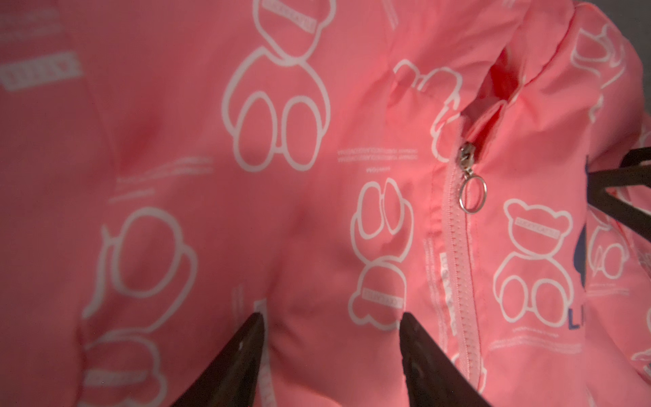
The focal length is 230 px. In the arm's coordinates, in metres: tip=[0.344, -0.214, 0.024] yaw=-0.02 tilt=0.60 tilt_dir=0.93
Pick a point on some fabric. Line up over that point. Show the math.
Fabric: pixel (231, 171)
Going straight down, the gripper lands at: (325, 323)
Offset right in the image ≈ -0.037 m
Offset up in the image ≈ 0.060 m
Image right, in the arm's axes = (cos(yaw), sin(yaw)) = (cos(-0.02), sin(-0.02)) = (1.000, -0.020)
Image up, in the arm's axes = (-sin(yaw), cos(yaw)) = (0.020, 1.000)
Move = offset right × image right + offset up × image up = -0.037 × (1.000, -0.020) + 0.060 × (0.020, 1.000) = (-0.036, 0.061) m
New position = tip + move = (0.344, -0.214) + (-0.036, 0.061) = (0.308, -0.153) m
Length of the move = √((-0.036)² + 0.061²) = 0.071 m
Already lined up (within 0.02 m)? 0.071 ≥ 0.02, so no
